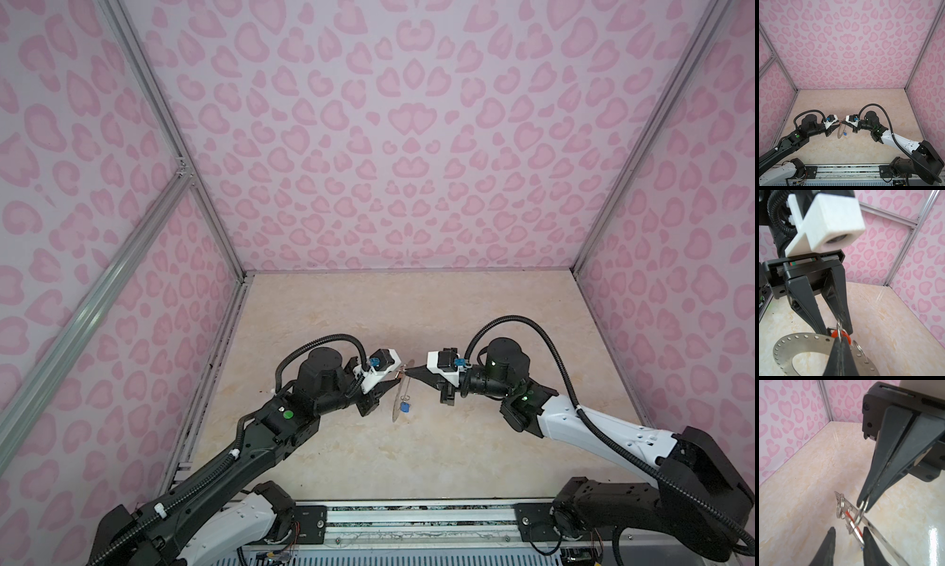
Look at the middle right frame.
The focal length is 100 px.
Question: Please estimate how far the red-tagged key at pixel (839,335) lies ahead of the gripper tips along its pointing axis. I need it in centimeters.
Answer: 0.5

